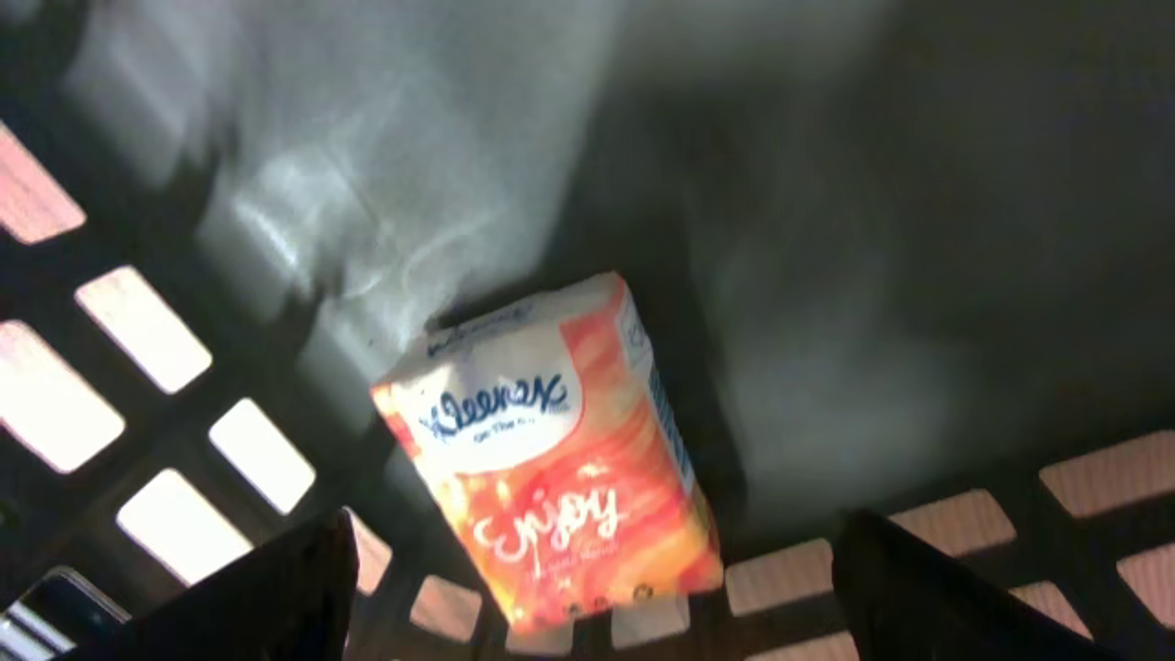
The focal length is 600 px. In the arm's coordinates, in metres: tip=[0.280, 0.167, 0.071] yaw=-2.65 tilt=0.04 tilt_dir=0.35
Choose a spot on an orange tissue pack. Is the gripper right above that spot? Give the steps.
Orange tissue pack: pixel (524, 406)
Going straight down, the gripper lands at: (590, 452)
Gap right in the image ≈ -0.013 m
Gap up in the image ≈ 0.010 m
Image right, in the arm's axes = (cos(yaw), sin(yaw)) = (cos(-2.65), sin(-2.65)) = (-0.882, -0.472)
Image up, in the arm's axes = (-sin(yaw), cos(yaw)) = (0.472, -0.882)
Move = gap right × image right + gap up × image up = -0.013 × (-0.882, -0.472) + 0.010 × (0.472, -0.882) = (0.016, -0.003) m
Goal = tip + move = (0.280, 0.167) + (0.016, -0.003) = (0.296, 0.164) m
Length of the move = √(0.016² + (-0.003)²) = 0.016 m
Lined up (within 0.02 m)? 0.016 < 0.02, so yes
